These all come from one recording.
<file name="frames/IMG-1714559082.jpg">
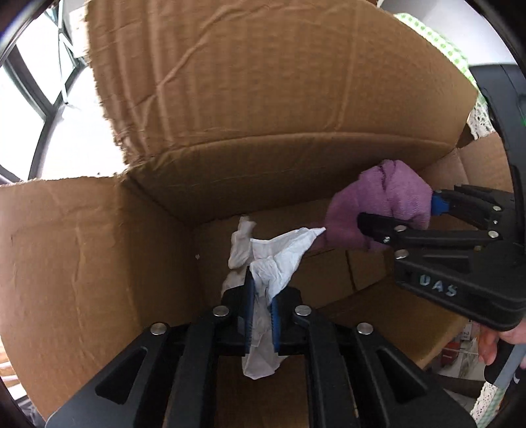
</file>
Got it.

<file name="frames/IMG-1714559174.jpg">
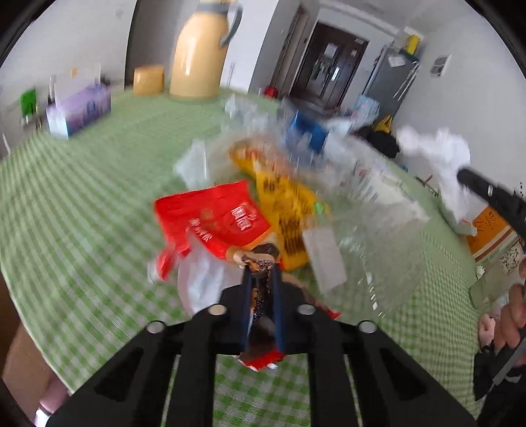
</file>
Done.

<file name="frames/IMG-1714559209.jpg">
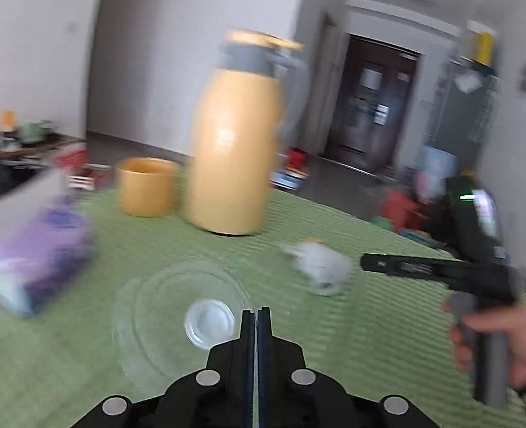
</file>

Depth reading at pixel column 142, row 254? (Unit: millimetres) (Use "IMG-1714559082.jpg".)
102 millimetres
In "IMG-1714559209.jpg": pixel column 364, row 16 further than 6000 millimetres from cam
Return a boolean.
false
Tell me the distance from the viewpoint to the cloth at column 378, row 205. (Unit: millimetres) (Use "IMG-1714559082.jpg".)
119 millimetres
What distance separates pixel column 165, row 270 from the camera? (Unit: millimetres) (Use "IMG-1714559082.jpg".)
133 millimetres
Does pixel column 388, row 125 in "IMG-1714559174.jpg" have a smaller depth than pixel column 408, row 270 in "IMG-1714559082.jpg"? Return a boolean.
false
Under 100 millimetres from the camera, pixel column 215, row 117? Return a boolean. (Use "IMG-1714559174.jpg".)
false
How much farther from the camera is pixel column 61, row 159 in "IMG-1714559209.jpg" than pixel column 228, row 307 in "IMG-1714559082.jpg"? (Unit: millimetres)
1824 millimetres
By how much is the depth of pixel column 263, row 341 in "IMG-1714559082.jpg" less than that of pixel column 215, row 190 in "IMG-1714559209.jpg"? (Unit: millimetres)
302 millimetres
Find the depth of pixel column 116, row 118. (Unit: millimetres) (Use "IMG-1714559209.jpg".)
3381 millimetres
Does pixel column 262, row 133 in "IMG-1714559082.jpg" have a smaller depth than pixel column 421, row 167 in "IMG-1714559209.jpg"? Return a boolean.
true
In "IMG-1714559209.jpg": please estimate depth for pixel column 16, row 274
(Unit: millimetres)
199 millimetres
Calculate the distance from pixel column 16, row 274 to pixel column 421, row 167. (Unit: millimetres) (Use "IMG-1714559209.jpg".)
2897 millimetres
